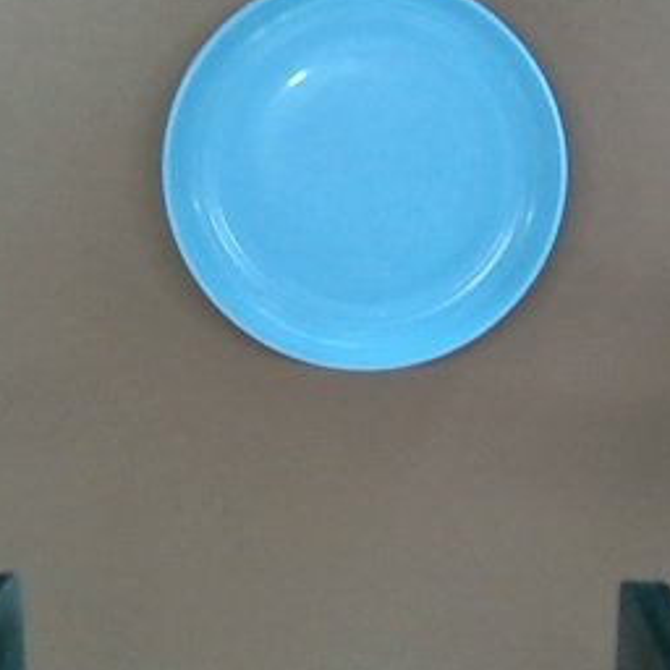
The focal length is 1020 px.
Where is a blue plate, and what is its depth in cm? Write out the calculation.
Position in the image: (365, 147)
Opposite edges: (163, 168), (566, 168)
Size in the image = 566 − 163 = 403 px
Physical size ≈ 20.1 cm
Distance = focal length × physical size ÷ size in the image = 1020 × 20.1 ÷ 403 = 50.9 cm
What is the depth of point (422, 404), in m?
0.545
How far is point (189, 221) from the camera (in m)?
0.516
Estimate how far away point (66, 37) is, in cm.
51.2
